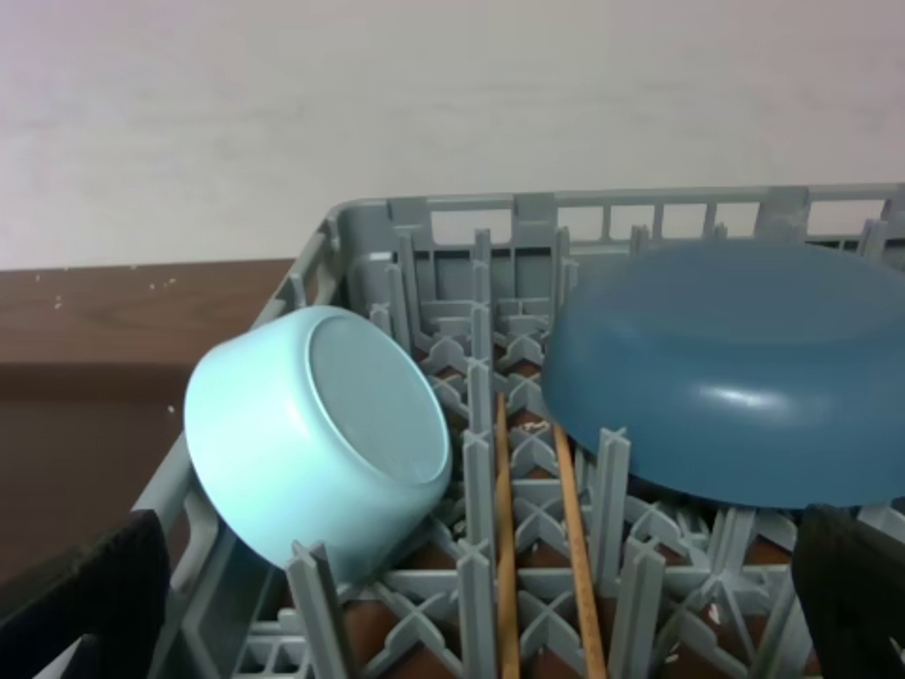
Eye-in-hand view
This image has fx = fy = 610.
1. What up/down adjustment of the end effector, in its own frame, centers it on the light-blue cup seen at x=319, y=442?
Down: 2.1 in
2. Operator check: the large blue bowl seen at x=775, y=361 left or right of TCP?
Right
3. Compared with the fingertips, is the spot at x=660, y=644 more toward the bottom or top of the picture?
Bottom
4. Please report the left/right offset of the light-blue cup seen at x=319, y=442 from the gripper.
Left: 2.3 in
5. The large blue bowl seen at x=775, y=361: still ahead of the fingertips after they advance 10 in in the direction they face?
No
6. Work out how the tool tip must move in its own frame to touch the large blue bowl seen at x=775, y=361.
Right: 4.4 in, down: 1.4 in, forward: 5.5 in
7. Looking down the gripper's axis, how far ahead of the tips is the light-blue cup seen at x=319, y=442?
Approximately 4.3 in
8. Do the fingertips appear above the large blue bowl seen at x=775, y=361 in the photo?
No
